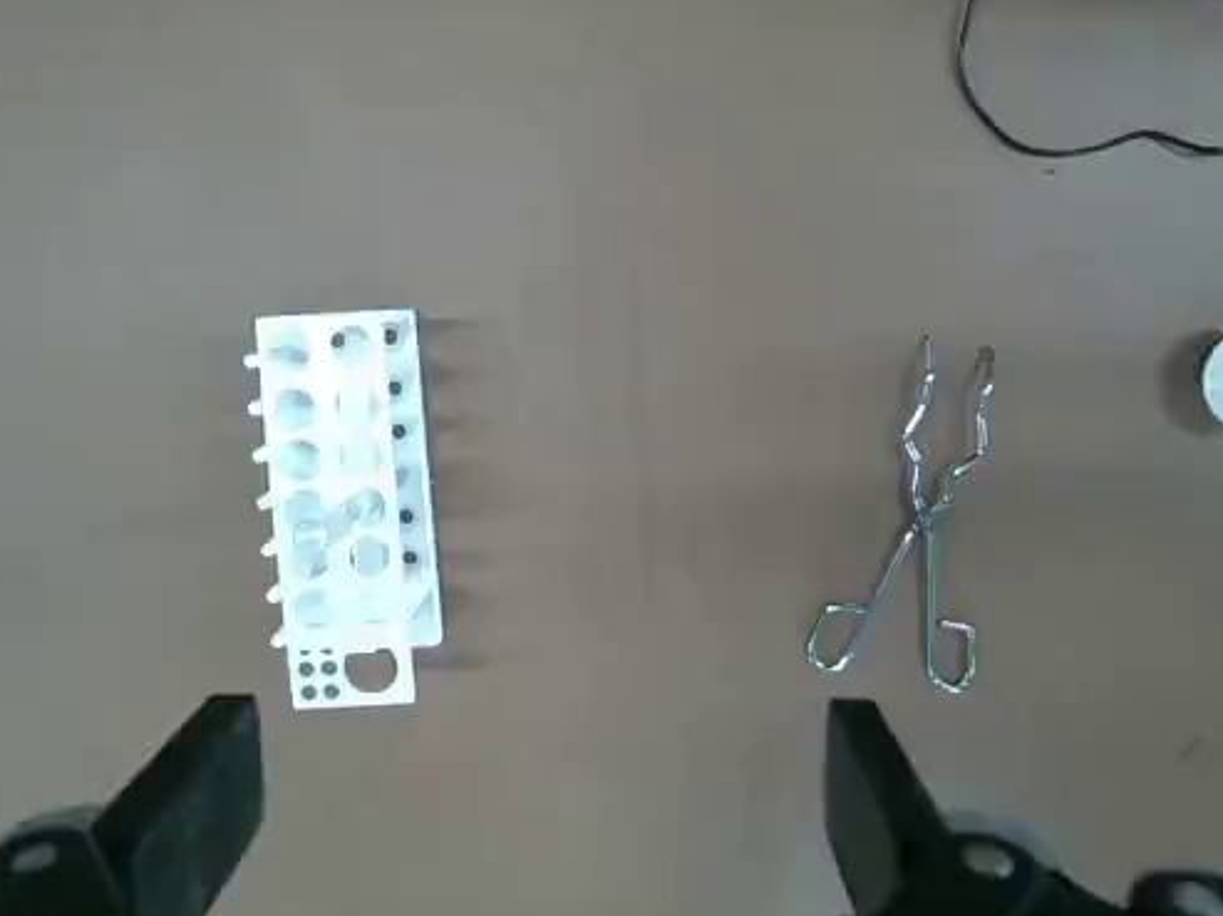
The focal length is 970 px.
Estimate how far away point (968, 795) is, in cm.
64.7
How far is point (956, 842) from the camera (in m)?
0.099
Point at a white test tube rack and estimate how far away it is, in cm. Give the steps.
Position in the image: (343, 512)
Opposite edges: (330, 314), (362, 705)
Span in pixels = sqrt((362 - 330)**2 + (705 - 314)**2) = 392 px
True span ~ 21.9 cm
Depth = focal length * true span / span in pixels = 970 * 21.9 / 392 = 54.2 cm
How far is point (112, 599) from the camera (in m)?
0.635
